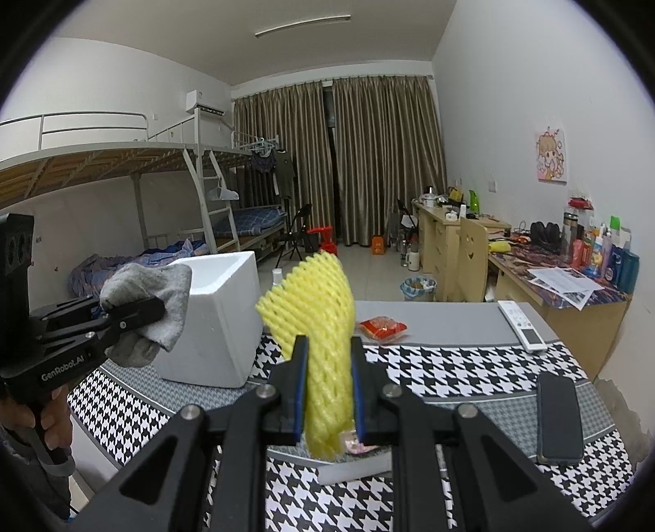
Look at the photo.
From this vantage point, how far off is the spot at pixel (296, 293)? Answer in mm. 149 mm
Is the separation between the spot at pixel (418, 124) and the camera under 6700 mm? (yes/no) yes
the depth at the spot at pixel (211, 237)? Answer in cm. 182.1 cm
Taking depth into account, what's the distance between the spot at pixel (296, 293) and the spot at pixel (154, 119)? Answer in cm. 332.8 cm
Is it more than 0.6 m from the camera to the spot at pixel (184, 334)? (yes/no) no
